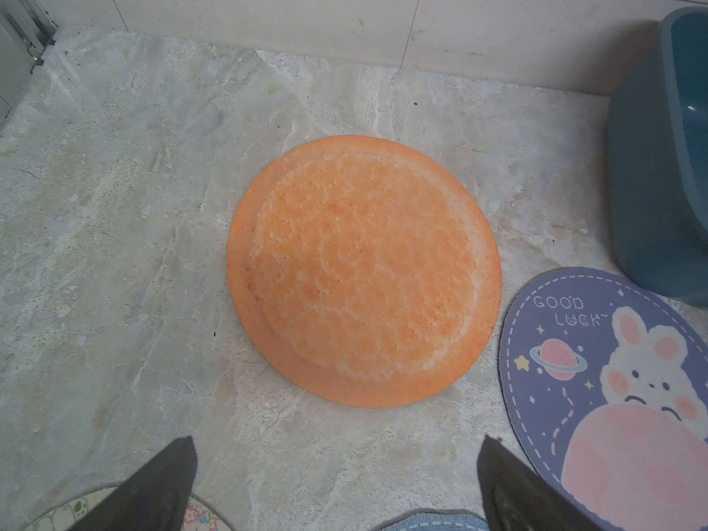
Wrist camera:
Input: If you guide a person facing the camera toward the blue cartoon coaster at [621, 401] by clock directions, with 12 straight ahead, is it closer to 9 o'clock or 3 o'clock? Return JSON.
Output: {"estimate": "9 o'clock"}
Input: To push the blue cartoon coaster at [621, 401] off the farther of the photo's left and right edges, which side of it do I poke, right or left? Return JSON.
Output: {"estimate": "right"}
